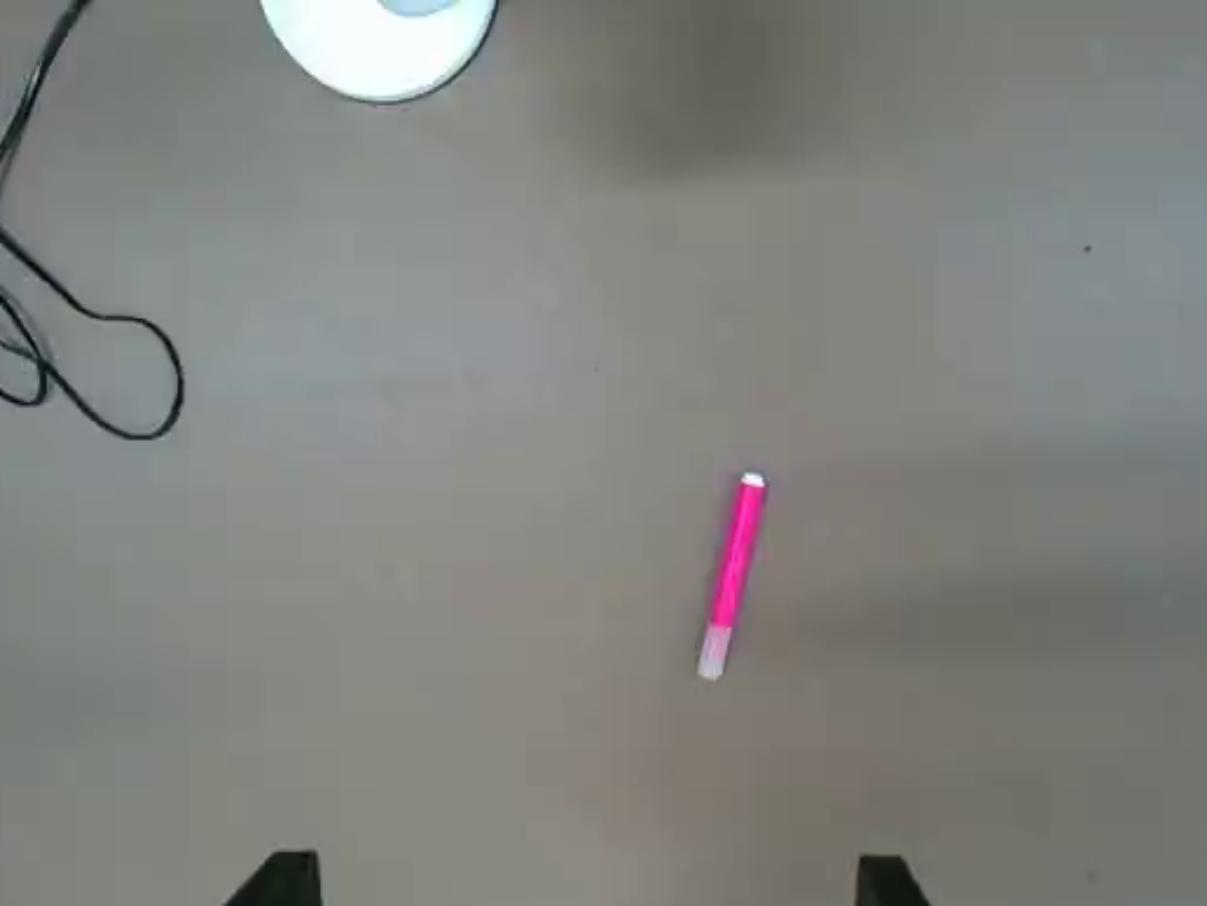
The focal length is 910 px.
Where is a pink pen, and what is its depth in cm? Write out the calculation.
Pixel: (728, 574)
Edge pixels: (708, 677), (757, 474)
Span in pixels = sqrt((757 - 708)**2 + (677 - 474)**2) = 209 px
Real span ~ 13.2 cm
Distance = focal length * real span / span in pixels = 910 * 13.2 / 209 = 57.5 cm
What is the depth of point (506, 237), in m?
0.545
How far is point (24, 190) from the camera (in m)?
0.551
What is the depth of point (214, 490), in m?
0.581
